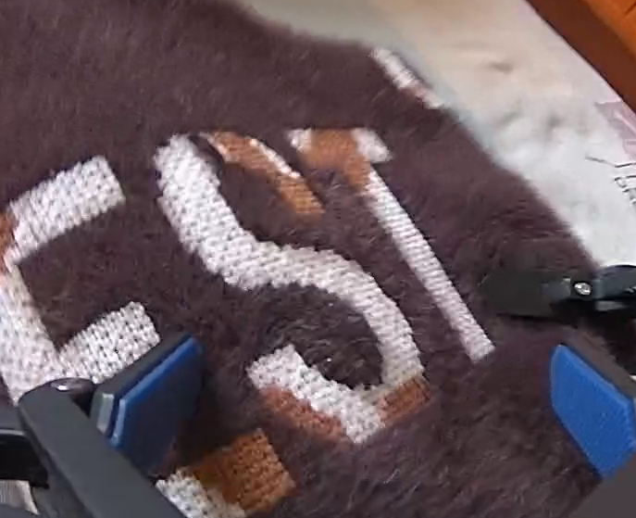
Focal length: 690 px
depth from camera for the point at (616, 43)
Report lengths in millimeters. 682 millimeters.
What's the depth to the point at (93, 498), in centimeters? 8 centimeters.
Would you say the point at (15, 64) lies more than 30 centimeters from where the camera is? No.
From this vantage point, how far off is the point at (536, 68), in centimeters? 62 centimeters.
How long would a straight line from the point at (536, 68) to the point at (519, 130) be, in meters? 0.14 meters.
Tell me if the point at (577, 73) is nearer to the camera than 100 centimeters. Yes.
